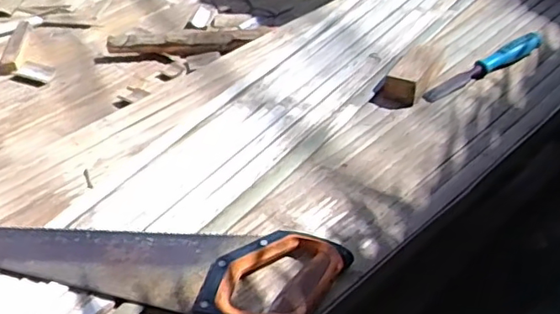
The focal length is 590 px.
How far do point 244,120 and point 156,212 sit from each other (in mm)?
206

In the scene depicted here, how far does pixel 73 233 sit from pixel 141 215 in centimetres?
8.3

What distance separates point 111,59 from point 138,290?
129.5cm

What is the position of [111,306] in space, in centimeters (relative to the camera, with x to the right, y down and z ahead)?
(-18.4, 16.3, 64.3)

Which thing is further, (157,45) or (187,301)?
(157,45)

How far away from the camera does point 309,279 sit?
2.077 feet

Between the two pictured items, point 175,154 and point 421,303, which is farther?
point 421,303

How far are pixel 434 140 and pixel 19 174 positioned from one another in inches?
22.98

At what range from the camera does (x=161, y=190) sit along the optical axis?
774mm

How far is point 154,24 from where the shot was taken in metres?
1.967

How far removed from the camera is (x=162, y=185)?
78.2 centimetres

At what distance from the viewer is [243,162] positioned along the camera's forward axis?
805 mm

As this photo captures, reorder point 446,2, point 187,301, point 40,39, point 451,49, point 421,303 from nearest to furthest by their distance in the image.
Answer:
1. point 187,301
2. point 451,49
3. point 446,2
4. point 421,303
5. point 40,39

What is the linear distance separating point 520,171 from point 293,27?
94.3cm

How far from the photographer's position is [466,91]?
89.4cm

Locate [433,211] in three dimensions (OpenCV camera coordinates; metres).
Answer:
(0.189, 0.067, 0.726)

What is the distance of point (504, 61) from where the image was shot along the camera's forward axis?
92.4 centimetres

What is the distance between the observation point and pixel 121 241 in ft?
2.288

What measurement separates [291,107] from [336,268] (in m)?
0.313

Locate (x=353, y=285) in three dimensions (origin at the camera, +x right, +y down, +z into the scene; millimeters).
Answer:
(82, 144, 656)

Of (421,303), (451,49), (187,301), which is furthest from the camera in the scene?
(421,303)

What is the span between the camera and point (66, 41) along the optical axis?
6.320 ft
